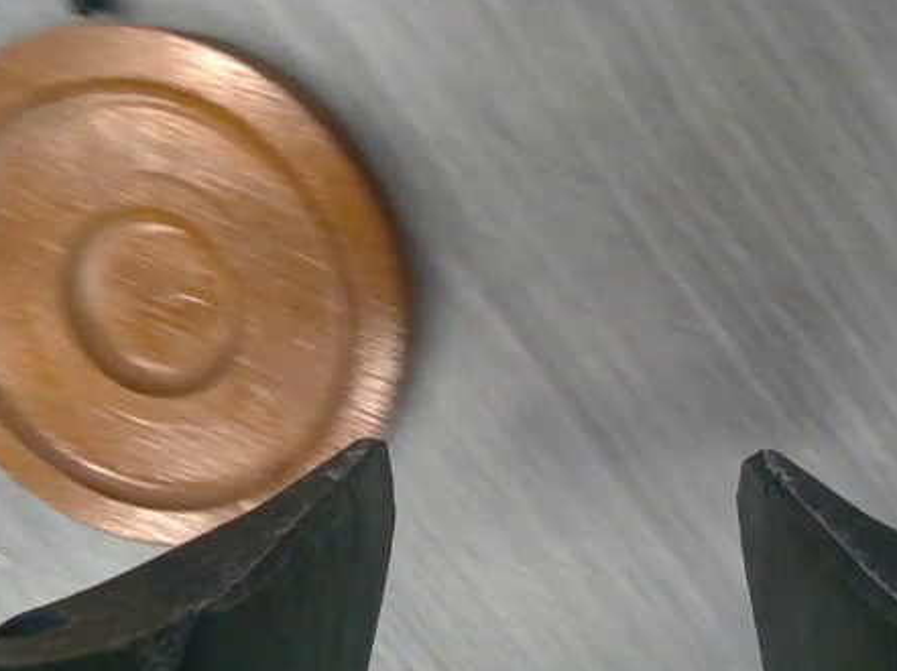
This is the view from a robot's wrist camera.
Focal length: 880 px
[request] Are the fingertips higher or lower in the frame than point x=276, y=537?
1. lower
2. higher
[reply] 2.
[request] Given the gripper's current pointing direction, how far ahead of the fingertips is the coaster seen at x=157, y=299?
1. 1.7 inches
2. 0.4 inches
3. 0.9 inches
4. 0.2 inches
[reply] 1.
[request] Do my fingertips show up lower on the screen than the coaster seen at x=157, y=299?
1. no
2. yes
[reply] 2.
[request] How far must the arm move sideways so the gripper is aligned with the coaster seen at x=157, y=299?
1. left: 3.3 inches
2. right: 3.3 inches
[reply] 1.
